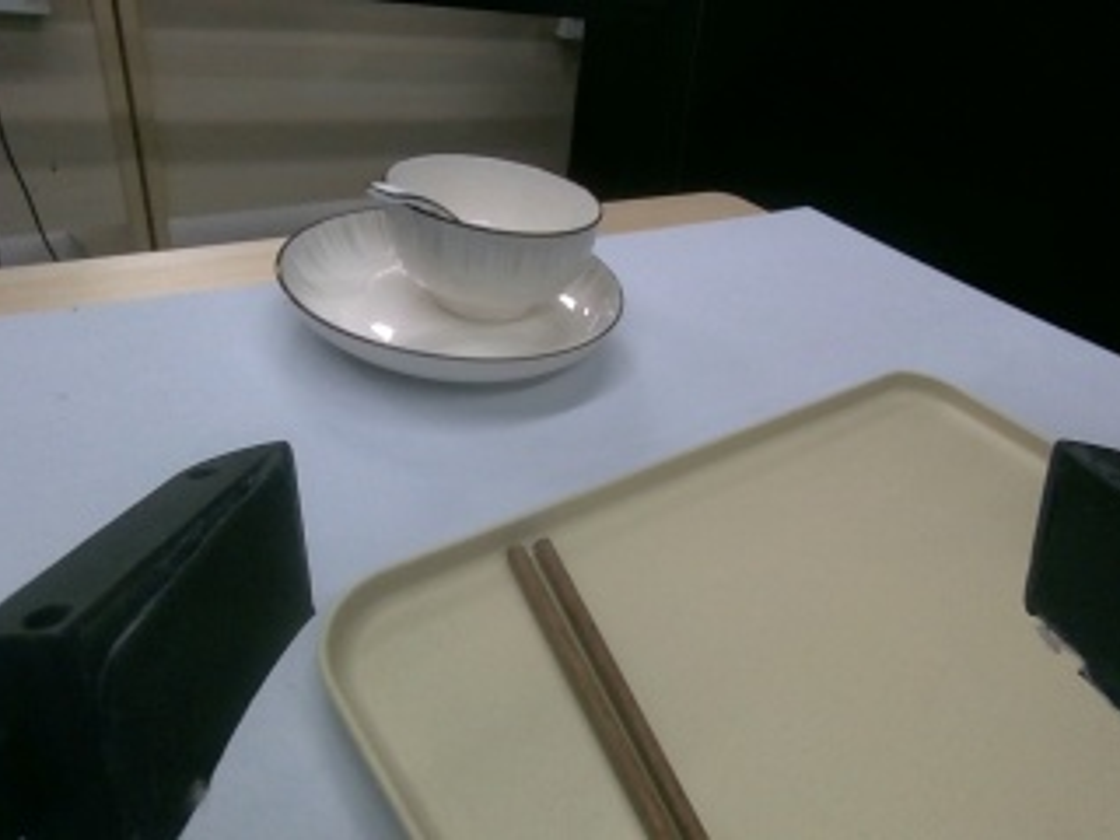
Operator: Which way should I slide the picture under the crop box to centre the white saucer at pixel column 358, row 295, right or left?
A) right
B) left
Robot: A
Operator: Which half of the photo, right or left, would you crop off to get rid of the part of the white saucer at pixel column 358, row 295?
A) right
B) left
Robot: B
